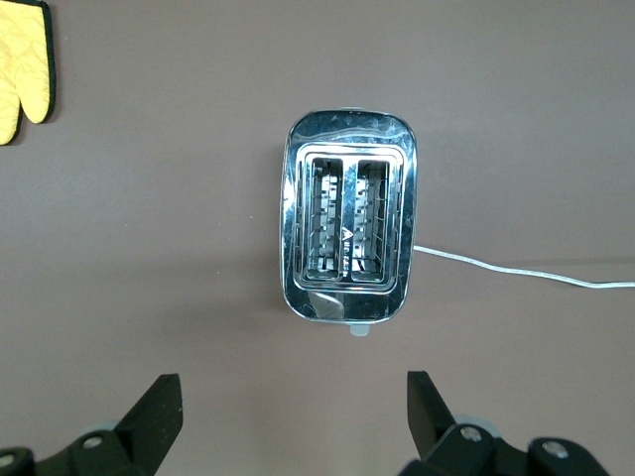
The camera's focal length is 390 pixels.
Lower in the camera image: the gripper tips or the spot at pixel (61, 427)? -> The spot at pixel (61, 427)
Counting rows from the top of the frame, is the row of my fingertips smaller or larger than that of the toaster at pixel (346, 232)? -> Larger
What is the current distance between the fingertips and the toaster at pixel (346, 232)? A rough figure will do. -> Approximately 11 in
